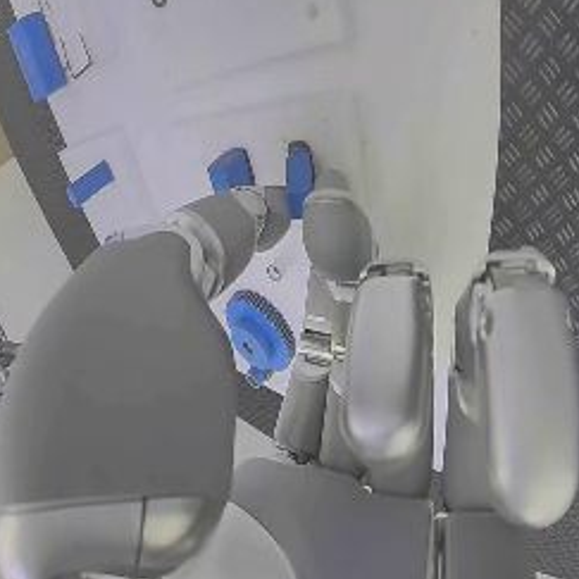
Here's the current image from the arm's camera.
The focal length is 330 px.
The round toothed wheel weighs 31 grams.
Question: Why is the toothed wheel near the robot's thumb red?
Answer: The toothed wheel is not red; it is blue.

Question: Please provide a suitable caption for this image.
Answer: A robotic hand handles a small blue part above a white work surface.

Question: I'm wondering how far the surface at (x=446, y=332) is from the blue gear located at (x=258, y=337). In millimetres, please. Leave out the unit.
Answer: 129

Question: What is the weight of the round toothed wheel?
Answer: 31 grams

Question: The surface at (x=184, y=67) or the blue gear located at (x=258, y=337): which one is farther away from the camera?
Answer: blue gear located at (x=258, y=337)

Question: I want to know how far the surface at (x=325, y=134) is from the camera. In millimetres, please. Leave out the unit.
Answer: 123

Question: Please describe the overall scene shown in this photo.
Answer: A grey robotic hand with several jointed fingers reaches over a white surface, holding a small blue piece between its thumb and a finger. Other blue parts, including a round toothed one, are visible on and around the surface. A dark, textured metal-like floor or panel appears along the right side.

